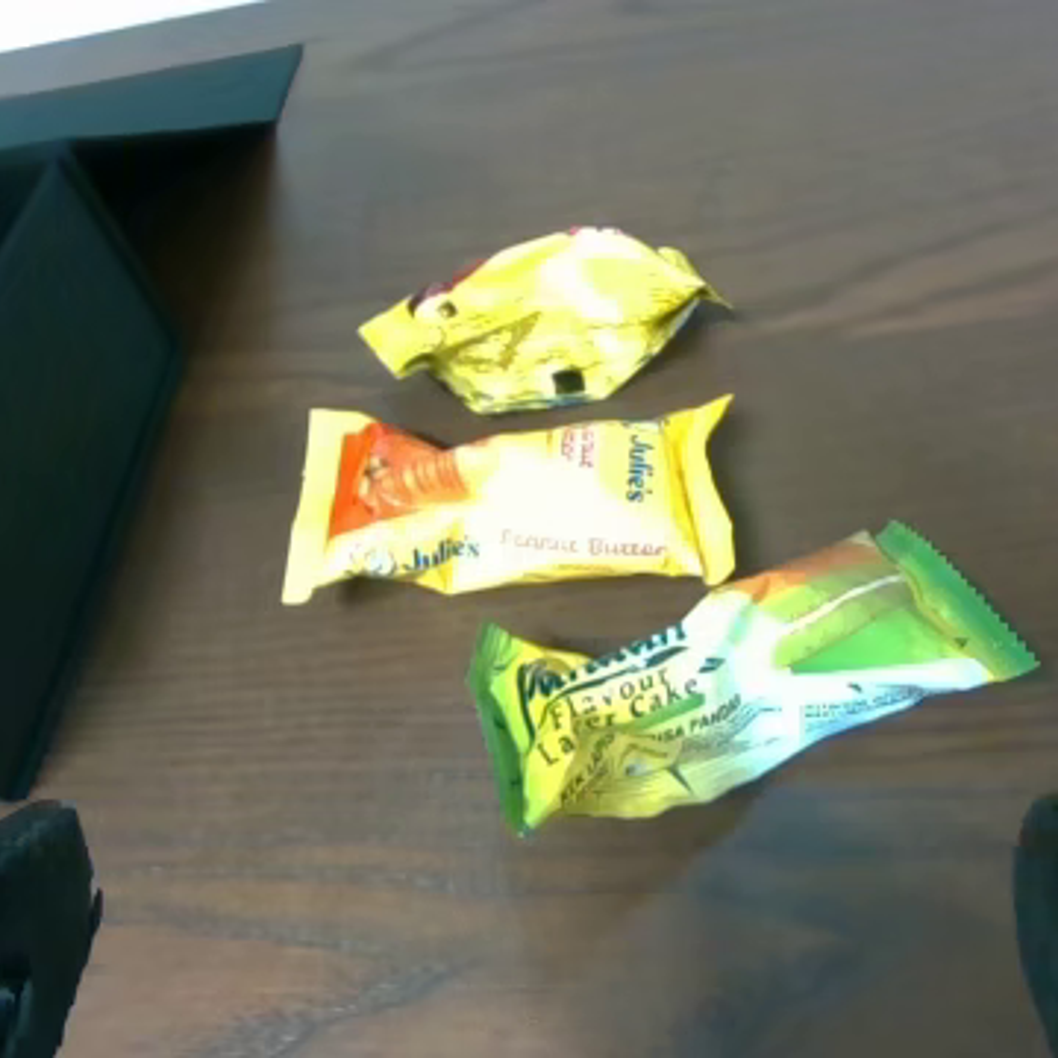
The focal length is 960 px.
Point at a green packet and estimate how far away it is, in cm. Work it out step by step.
Location: (824, 642)
Edge pixels: (730, 583), (776, 766)
Span in pixels = √((776 − 730)² + (766 − 583)²) = 189 px
Actual span ≈ 4.3 cm
Depth = focal length × actual span ÷ span in pixels = 960 × 4.3 ÷ 189 = 21.8 cm
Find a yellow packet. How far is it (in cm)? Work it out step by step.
Location: (568, 501)
Edge pixels: (300, 507), (714, 491)
Span in pixels = √((714 − 300)² + (507 − 491)²) = 414 px
Actual span ≈ 11.3 cm
Depth = focal length × actual span ÷ span in pixels = 960 × 11.3 ÷ 414 = 26.2 cm
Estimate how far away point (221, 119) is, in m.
0.454
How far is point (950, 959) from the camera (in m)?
0.187
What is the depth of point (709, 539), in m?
0.248
